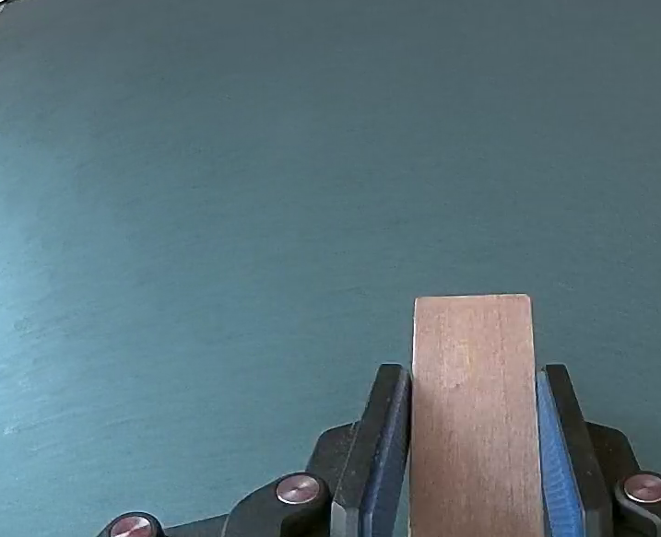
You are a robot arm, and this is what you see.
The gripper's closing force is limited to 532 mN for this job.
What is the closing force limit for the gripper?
532 mN
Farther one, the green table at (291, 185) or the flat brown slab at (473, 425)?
the green table
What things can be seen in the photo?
A wooden block, gripper fingers and a flat surface.
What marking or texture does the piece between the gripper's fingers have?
It has a fine grain running along its length.
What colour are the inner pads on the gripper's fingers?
The inner pads on the gripper's fingers are blue.
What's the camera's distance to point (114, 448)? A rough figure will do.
16 cm
